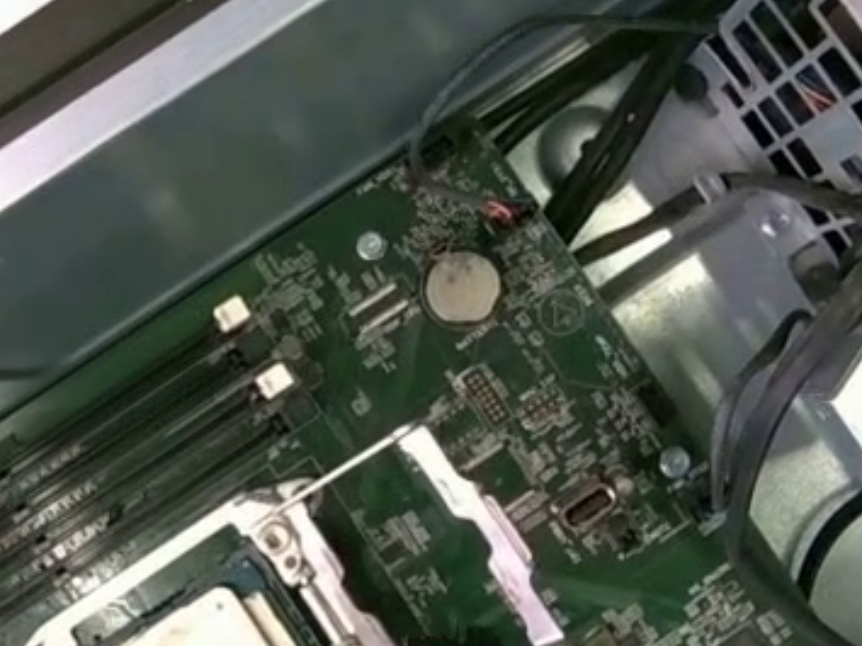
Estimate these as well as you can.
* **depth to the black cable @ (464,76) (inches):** 9.1
